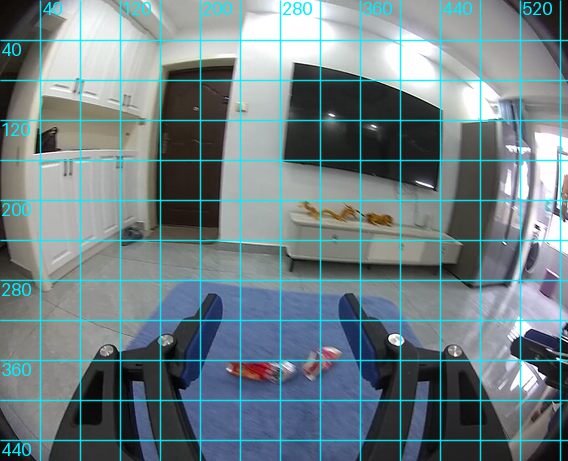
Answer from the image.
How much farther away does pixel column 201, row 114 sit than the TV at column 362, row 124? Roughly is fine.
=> Approximately 0.5 m
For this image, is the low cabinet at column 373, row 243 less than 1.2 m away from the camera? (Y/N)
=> N
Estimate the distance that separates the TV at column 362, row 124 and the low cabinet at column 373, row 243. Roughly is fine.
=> Approximately 1.0 m
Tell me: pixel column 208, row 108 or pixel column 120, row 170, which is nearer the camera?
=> Pixel column 120, row 170
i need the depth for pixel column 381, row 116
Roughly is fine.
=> Approximately 1.5 m
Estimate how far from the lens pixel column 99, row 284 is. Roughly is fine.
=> Approximately 1.1 m
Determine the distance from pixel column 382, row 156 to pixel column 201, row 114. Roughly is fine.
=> Approximately 1.9 m
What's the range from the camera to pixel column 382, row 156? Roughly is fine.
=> Approximately 1.6 m
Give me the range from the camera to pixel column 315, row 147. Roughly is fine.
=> Approximately 1.6 m
